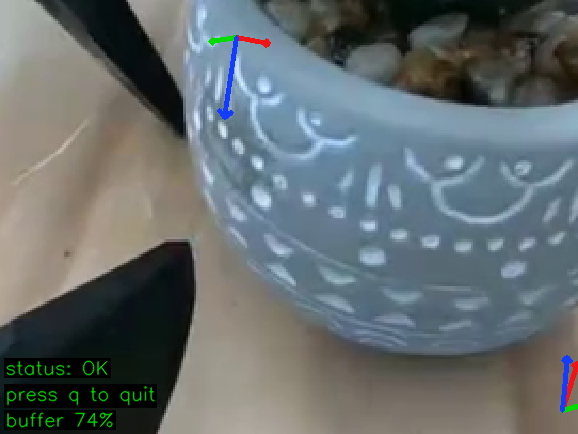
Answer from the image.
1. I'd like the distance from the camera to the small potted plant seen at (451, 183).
8.3 cm
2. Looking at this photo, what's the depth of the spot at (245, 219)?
10.5 cm
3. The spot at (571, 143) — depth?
7.9 cm
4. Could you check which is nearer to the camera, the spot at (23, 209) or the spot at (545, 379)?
The spot at (545, 379)
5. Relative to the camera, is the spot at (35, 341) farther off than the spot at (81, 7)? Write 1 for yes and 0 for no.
0
